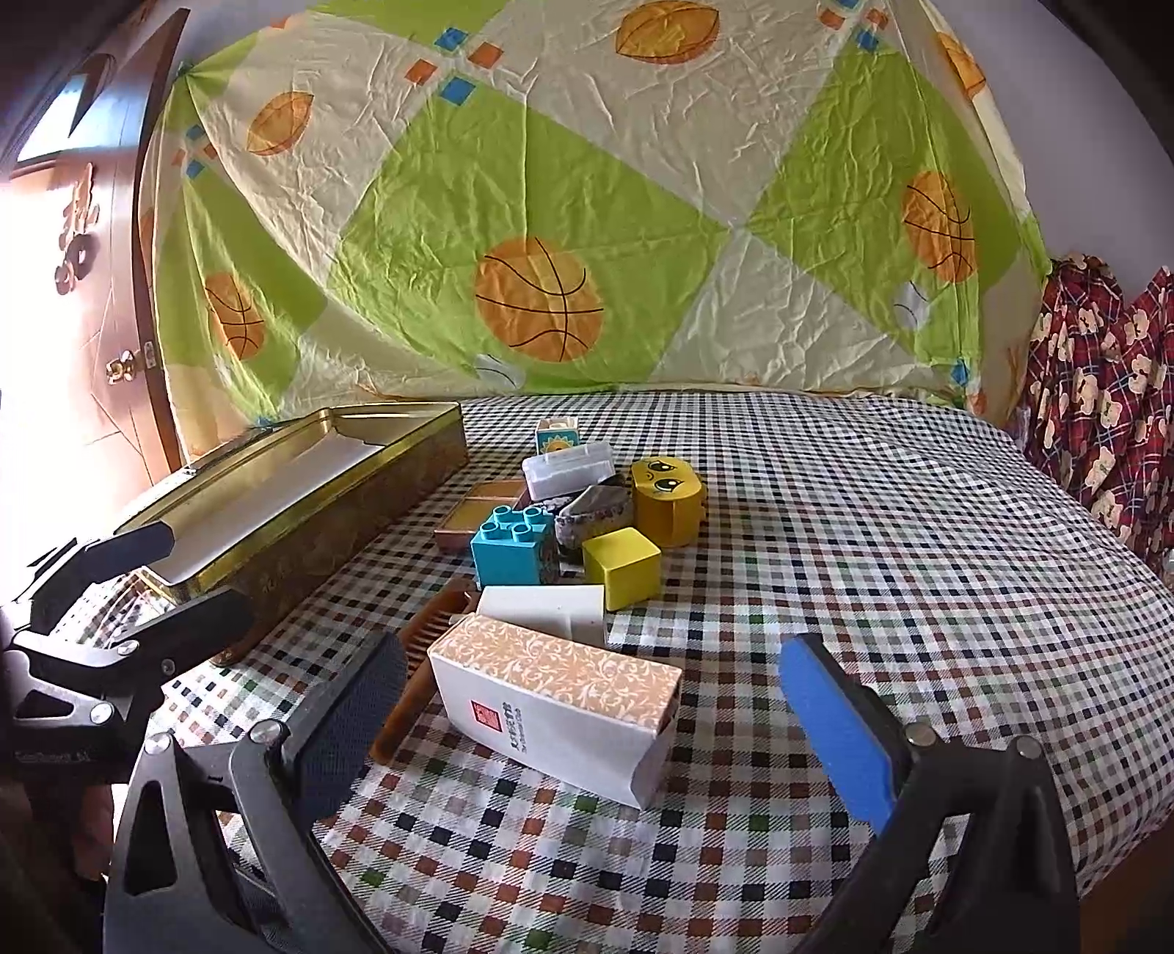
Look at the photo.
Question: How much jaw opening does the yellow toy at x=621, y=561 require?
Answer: 36mm.

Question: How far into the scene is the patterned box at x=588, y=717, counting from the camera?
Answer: 112mm.

